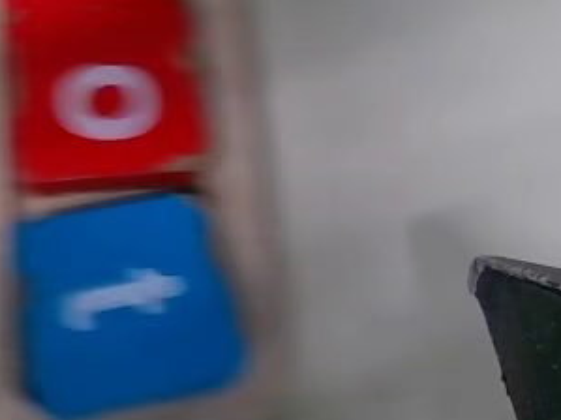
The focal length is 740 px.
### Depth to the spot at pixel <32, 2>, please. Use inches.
5.2 inches.

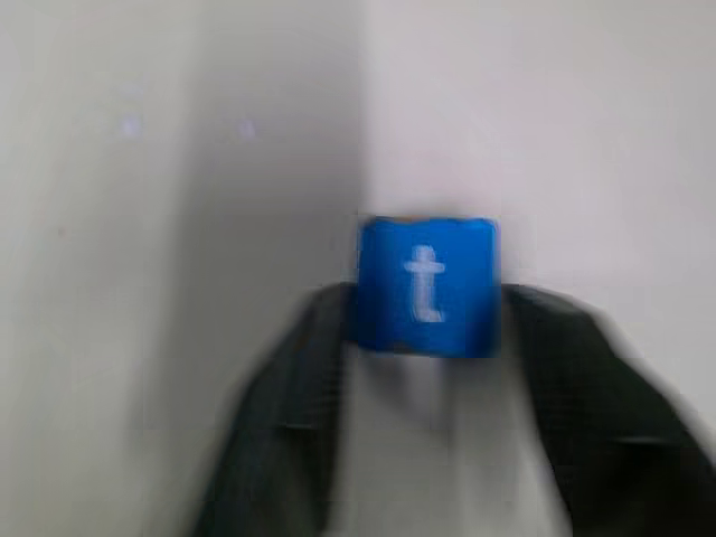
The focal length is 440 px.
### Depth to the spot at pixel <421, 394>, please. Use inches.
4.2 inches.

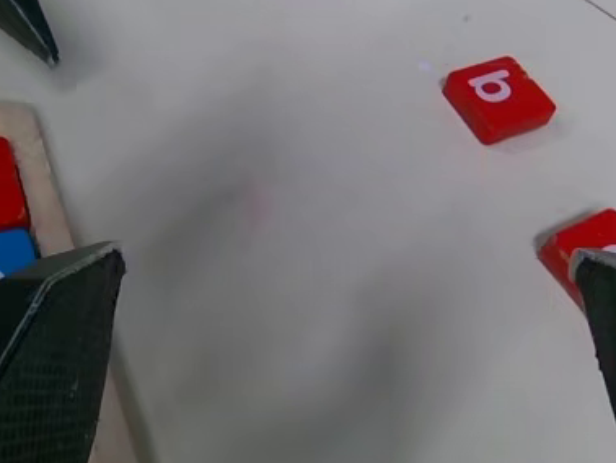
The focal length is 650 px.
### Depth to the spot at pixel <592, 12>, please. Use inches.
12.7 inches.

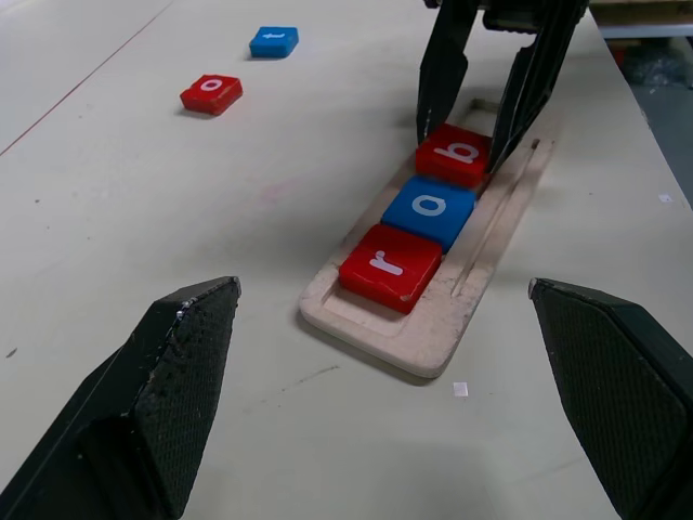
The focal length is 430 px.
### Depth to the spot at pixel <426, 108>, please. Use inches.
8.5 inches.

